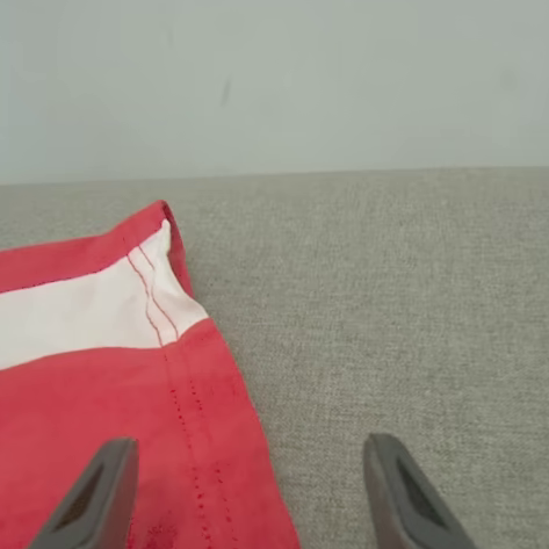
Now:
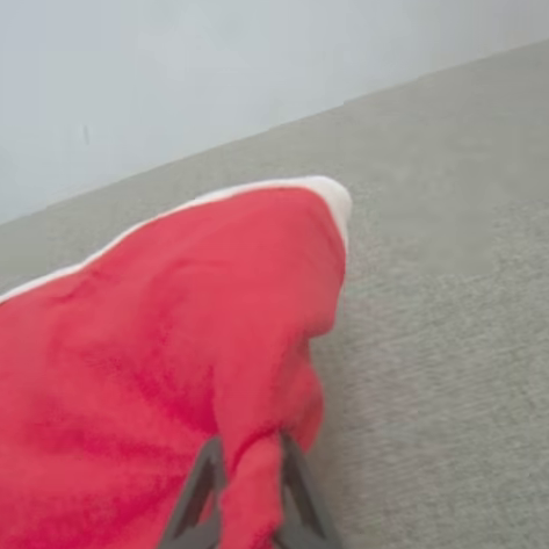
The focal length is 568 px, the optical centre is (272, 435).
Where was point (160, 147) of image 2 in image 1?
[453, 130]
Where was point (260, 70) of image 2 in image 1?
out of view
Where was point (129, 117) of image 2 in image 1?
[431, 80]
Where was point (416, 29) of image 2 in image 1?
out of view
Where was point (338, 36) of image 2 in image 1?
out of view
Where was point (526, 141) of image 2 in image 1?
out of view
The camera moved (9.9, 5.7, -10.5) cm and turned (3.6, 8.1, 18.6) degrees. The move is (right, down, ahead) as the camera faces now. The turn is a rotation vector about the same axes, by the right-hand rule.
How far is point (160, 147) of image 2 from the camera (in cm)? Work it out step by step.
Same point in image 1: (453, 130)
Lens distortion: small
Corrected for the turn = (453, 130) rotated by (-3.6, -8.1, -18.6) degrees = (271, 153)
Parallax in x = 271 − 160 = 111 px
Pixels from centre = 271 − 272 = -1 px
Depth = (focal length × move right − pixels from centre × move ahead) ÷ parallax = (568 × 9.9 − (-1) × (-10.5)) ÷ 111 = (5623.2 − 10.5) ÷ 111 = 5612.7 ÷ 111 = 50.6 cm
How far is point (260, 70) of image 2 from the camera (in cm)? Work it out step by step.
Same point in image 1: out of view, so can't triangulate
Estimated depth ≈ 47.5 cm
